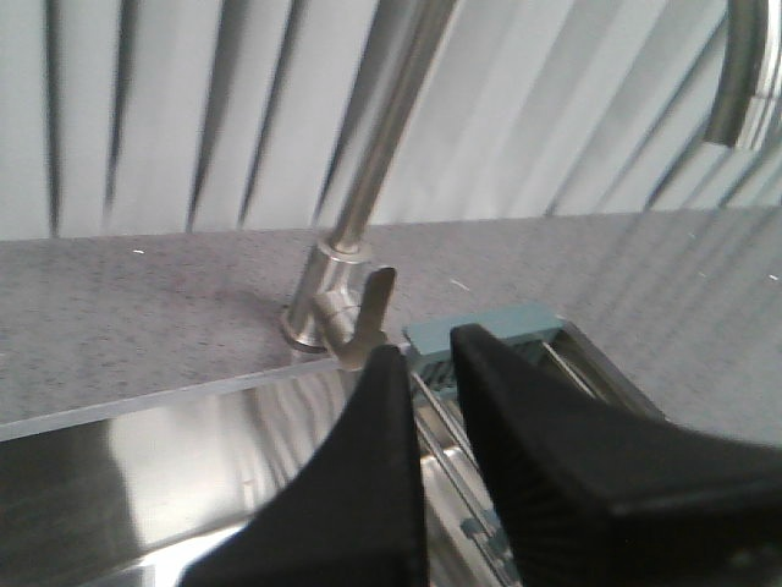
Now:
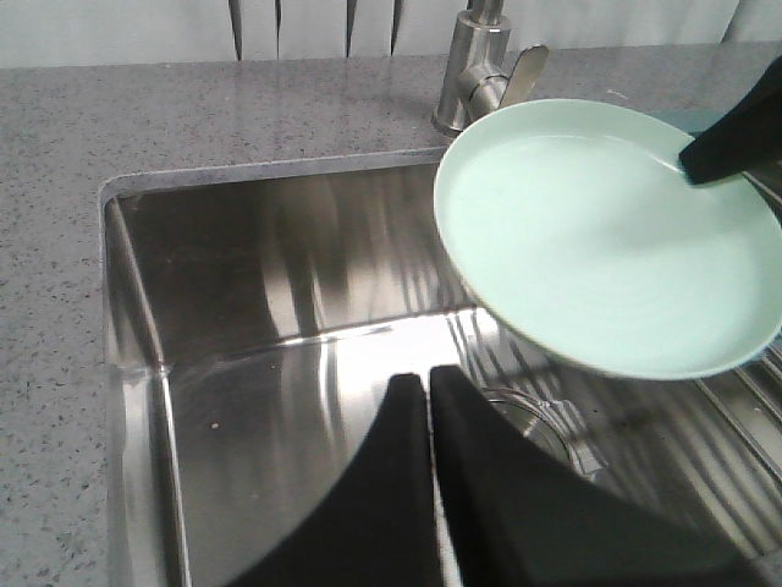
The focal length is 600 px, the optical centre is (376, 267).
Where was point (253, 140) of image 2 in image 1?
[60, 370]
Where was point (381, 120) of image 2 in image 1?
[223, 330]
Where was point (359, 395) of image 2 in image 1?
out of view
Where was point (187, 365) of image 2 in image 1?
out of view
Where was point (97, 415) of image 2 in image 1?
out of view
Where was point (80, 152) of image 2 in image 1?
out of view
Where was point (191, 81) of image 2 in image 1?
out of view
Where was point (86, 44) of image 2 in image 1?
out of view
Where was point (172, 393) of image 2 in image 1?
out of view
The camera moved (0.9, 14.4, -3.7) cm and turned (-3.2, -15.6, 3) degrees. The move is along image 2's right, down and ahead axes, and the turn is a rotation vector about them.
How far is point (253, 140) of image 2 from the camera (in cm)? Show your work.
Match in image 1: (60, 370)
Lens distortion: small
Without the rotation = (60, 370) rotated by (3.2, 15.6, -3) degrees = (252, 338)
Shift in y = 338 - 140 = 198 px
Pixels from centre = 338 - 267 = 71 px
Depth = (focal length · move down - pixels from centre · move ahead) / shift = (600 · 14.4 - 71 · (-3.7)) / 198 = (8640 - (-262.7)) / 198 = 8902.7 / 198 = 45.0 cm
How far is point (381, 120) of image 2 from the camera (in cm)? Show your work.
Match in image 1: (223, 330)
Lens distortion: small
Without the rotation = (223, 330) rotated by (3.2, 15.6, -3) degrees = (392, 298)
Shift in y = 298 - 120 = 178 px
Pixels from centre = 298 - 267 = 31 px
Depth = (focal length · move down - pixels from centre · move ahead) / shift = (600 · 14.4 - 31 · (-3.7)) / 178 = (8640 - (-114.7)) / 178 = 8754.7 / 178 = 49.2 cm
